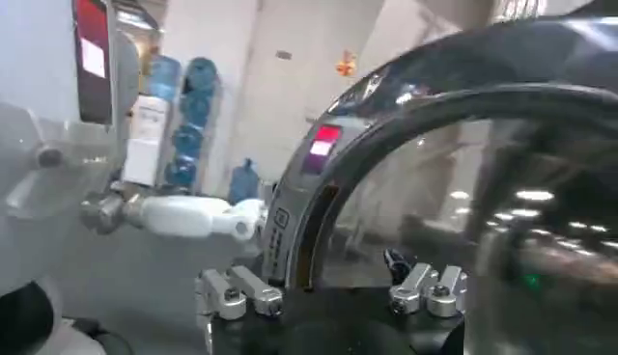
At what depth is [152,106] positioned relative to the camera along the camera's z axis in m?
1.900

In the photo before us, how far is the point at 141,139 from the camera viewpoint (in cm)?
190.8

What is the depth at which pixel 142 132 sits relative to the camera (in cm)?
190.6

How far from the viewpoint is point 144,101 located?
1.895 meters
